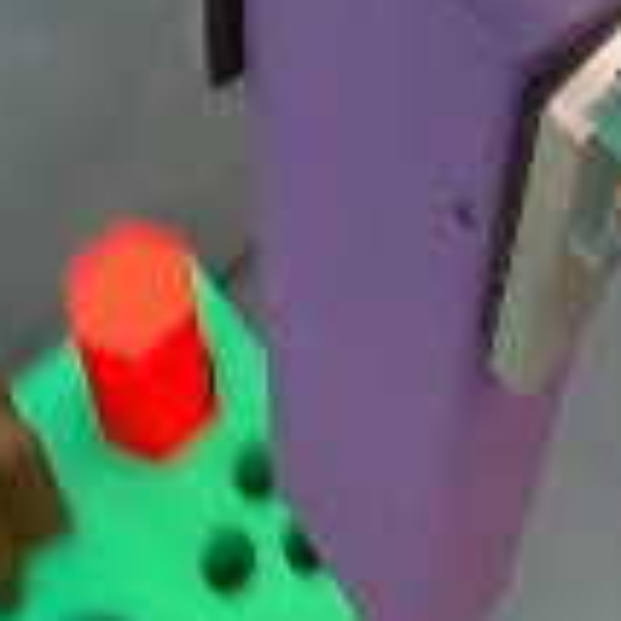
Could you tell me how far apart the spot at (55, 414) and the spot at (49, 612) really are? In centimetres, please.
6.8 centimeters
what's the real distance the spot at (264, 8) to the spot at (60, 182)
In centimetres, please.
30.1 centimeters
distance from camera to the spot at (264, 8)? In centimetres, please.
14.7 centimeters
